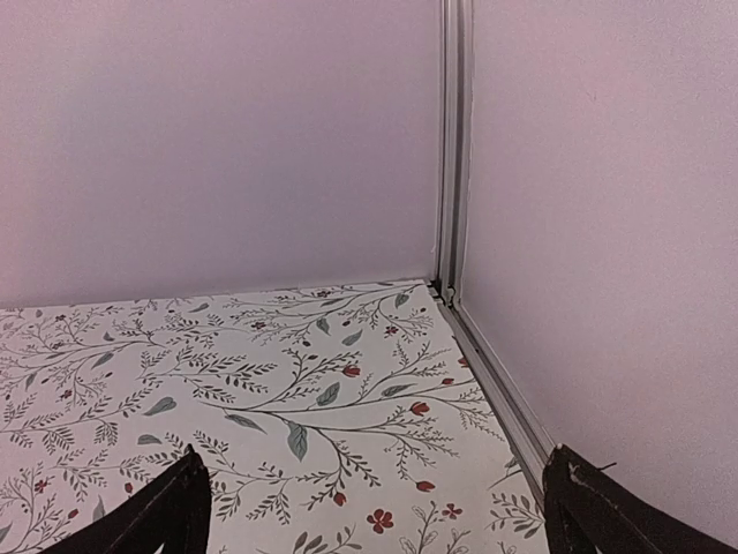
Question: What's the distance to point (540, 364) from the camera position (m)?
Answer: 0.323 m

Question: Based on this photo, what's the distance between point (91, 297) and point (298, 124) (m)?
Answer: 0.380 m

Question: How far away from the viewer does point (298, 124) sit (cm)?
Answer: 42.9 cm

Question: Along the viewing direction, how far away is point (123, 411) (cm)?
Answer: 28.5 cm

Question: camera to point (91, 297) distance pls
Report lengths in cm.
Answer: 46.7 cm

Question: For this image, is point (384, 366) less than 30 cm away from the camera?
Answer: nope

